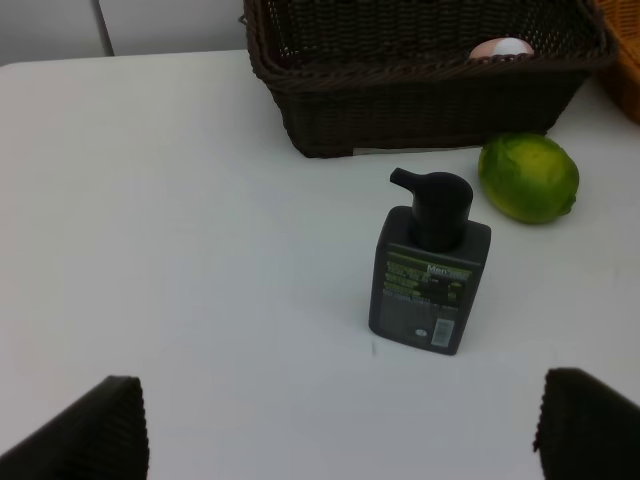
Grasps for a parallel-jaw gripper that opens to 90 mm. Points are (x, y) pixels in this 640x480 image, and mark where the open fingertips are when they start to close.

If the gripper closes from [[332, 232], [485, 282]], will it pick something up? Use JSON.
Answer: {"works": false, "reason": "misses"}

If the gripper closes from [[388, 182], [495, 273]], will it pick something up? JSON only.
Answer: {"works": true}

